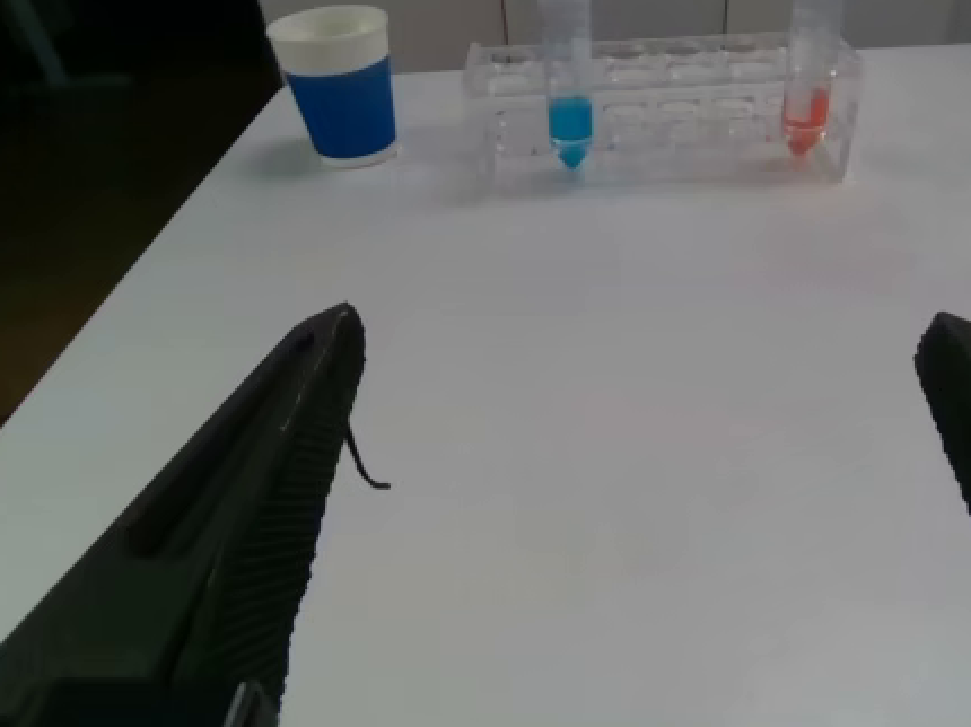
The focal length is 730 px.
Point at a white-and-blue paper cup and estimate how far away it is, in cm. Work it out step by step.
Location: (330, 41)
Edge pixels: (325, 7), (340, 166)
Span in the image = √((340 - 325)² + (166 - 7)²) = 160 px
Actual span ≈ 10.7 cm
Depth = focal length × actual span / span in the image = 730 × 10.7 / 160 = 48.8 cm
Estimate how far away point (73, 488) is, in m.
0.299
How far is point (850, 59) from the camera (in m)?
0.440
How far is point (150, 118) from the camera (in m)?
2.578
